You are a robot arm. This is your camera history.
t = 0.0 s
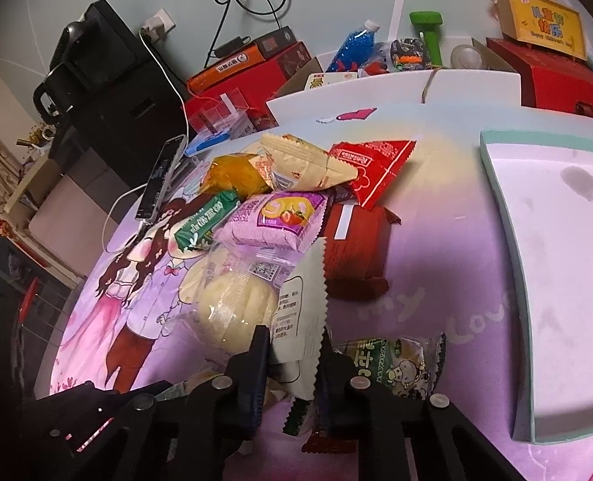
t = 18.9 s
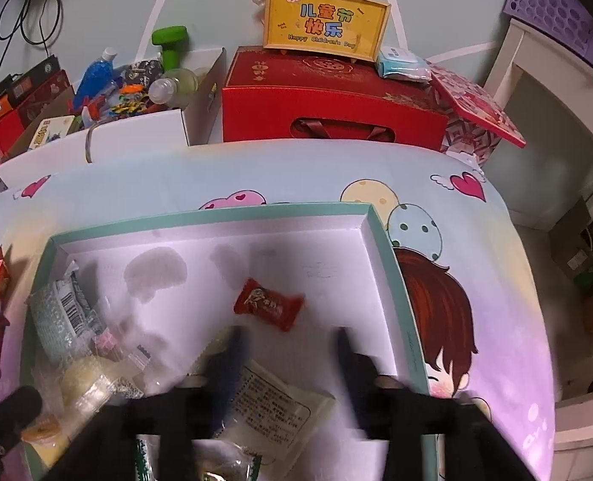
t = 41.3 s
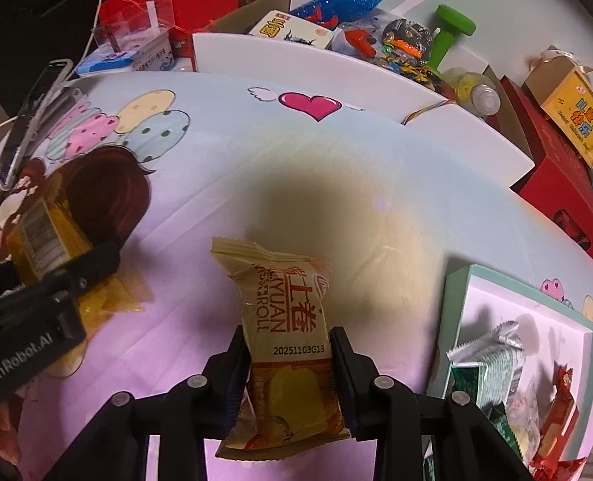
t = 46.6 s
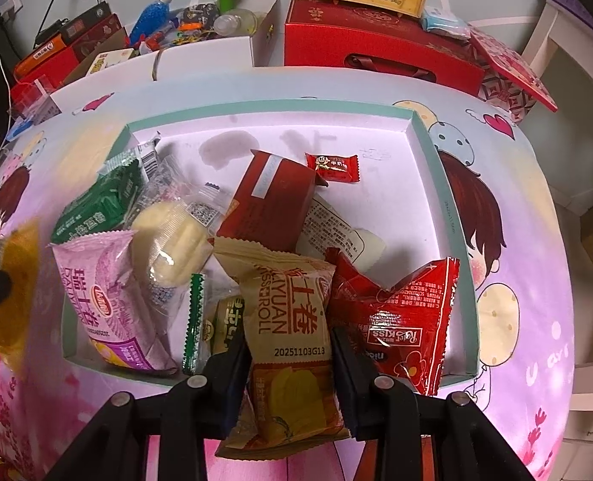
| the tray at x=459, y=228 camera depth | 6.3 inches |
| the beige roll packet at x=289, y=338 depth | 3.6 inches |
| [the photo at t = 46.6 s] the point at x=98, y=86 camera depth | 11.2 inches |
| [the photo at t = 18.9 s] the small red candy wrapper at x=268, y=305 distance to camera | 6.5 inches |
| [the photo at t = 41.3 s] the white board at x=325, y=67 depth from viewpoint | 8.4 inches |
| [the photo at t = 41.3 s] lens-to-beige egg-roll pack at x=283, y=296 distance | 3.9 inches |
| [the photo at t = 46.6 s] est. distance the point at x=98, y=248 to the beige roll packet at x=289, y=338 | 4.1 inches |
